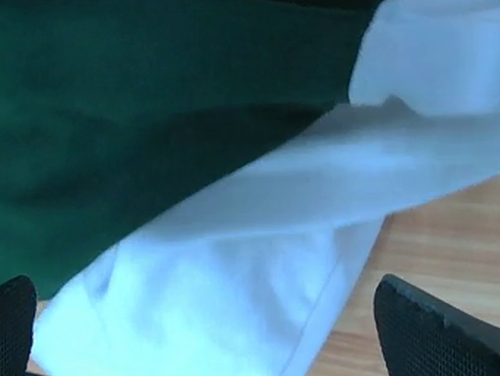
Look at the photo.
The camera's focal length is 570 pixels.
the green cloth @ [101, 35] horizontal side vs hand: left
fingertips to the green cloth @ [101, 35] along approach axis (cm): 4.7
